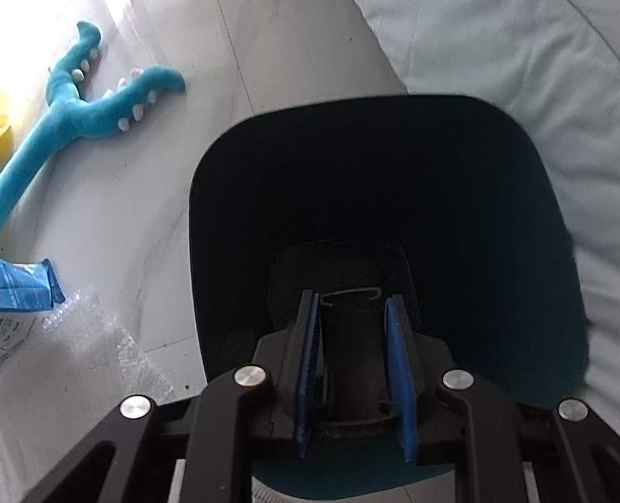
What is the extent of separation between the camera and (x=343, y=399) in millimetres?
97

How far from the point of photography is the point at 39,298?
0.404 meters

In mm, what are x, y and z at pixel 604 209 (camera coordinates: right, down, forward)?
(163, -19, 168)

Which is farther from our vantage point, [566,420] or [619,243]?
[619,243]

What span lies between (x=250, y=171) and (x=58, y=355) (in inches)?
16.22

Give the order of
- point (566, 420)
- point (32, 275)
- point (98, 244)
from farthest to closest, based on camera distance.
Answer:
point (98, 244)
point (32, 275)
point (566, 420)

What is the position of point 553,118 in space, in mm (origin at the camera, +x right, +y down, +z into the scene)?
(142, -76, 183)

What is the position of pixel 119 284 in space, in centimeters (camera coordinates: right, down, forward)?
(-25.5, 5.0, 46.9)

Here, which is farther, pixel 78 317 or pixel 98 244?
pixel 98 244

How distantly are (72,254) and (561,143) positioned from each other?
56.9 cm

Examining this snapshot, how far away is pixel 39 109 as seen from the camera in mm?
516

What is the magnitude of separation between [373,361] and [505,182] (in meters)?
0.203

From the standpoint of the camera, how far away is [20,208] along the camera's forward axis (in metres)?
0.483

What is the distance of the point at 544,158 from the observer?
20.6 centimetres

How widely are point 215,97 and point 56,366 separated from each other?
450 millimetres

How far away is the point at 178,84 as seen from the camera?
52.4 centimetres

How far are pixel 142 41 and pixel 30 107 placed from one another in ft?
0.789

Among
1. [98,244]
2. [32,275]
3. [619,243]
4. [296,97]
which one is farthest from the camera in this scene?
[296,97]

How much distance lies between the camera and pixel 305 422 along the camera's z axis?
7.9 cm

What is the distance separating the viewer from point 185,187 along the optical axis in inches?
19.65

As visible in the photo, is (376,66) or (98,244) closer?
(98,244)

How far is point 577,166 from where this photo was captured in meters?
0.179

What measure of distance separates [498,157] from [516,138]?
0.024m
